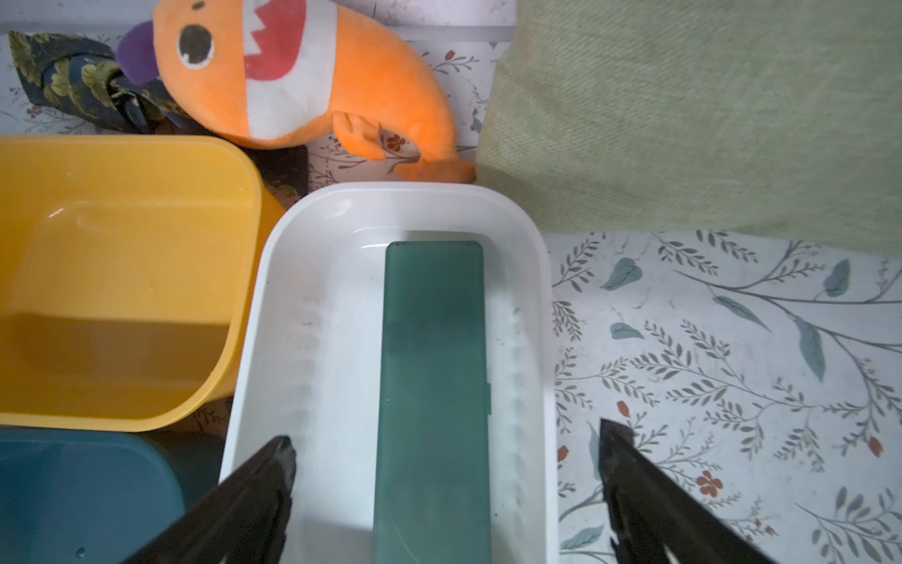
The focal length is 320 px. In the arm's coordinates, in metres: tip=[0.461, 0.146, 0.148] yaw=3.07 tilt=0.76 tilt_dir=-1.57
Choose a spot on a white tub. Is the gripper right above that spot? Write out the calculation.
White tub: at (273, 292)
Spot straight below the gripper: (459, 418)
Gap right in the picture ≈ -0.111 m
Gap up in the picture ≈ 0.066 m
Picture right, in the arm's axes = (cos(yaw), sin(yaw)) = (cos(3.07), sin(3.07)) = (-0.997, 0.072)
Picture up, in the arm's axes = (-sin(yaw), cos(yaw)) = (-0.072, -0.997)
Move = gap right × picture right + gap up × picture up = -0.111 × (-0.997, 0.072) + 0.066 × (-0.072, -0.997) = (0.106, -0.074) m
Target = tip + move = (0.461, 0.146) + (0.106, -0.074) = (0.567, 0.072) m
Length of the move = √(0.106² + (-0.074)²) = 0.129 m
Lined up (within 0.02 m)? 0.129 ≥ 0.02, so no
